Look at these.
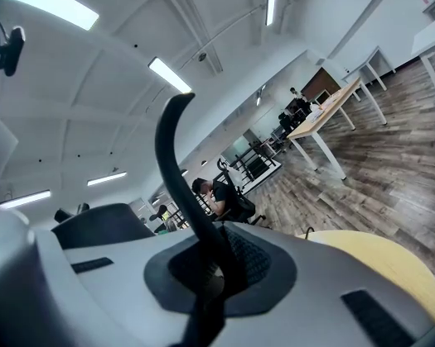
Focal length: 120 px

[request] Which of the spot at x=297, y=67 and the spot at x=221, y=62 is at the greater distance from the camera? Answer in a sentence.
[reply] My answer is the spot at x=297, y=67.
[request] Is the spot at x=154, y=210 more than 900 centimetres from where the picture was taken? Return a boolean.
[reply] false
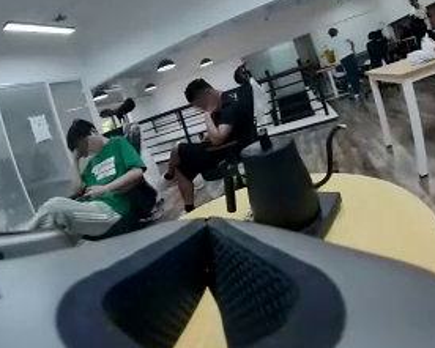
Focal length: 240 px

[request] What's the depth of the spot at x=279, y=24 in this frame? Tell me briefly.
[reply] Estimated at 450 centimetres.
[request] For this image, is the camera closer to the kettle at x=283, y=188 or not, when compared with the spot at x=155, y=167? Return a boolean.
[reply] true
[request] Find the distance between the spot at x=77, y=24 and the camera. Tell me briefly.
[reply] Depth: 412 centimetres.
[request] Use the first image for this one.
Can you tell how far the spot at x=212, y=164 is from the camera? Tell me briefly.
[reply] Roughly 560 centimetres.
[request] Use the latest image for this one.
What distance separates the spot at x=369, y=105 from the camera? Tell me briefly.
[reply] 347 centimetres or so.
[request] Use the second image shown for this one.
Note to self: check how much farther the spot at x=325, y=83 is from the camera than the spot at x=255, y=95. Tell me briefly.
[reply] by 298 centimetres
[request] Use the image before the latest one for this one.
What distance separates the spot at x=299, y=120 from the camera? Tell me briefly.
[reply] Depth: 477 centimetres.
